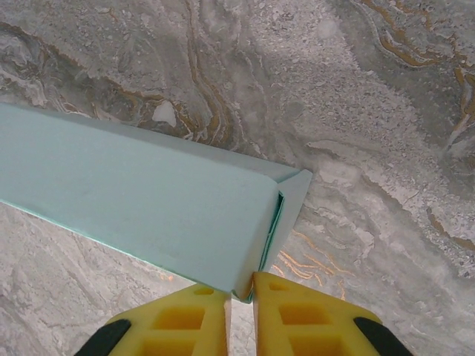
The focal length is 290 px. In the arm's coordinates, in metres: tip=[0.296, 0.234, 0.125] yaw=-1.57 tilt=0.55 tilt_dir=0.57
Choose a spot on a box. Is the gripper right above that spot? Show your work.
Box: pixel (133, 193)
Spot straight below the gripper: (241, 287)
Error right in the picture ≈ -0.033 m
Error up in the picture ≈ 0.031 m
Picture right, in the arm's axes = (cos(yaw), sin(yaw)) = (cos(-1.57), sin(-1.57)) = (0.001, -1.000)
Picture up, in the arm's axes = (-sin(yaw), cos(yaw)) = (1.000, 0.001)
Move = error right × picture right + error up × picture up = -0.033 × (0.001, -1.000) + 0.031 × (1.000, 0.001) = (0.031, 0.033) m
Goal = tip + move = (0.296, 0.234) + (0.031, 0.033) = (0.327, 0.267) m
Length of the move = √(0.031² + 0.033²) = 0.045 m
Lined up (within 0.02 m)? 0.045 ≥ 0.02, so no
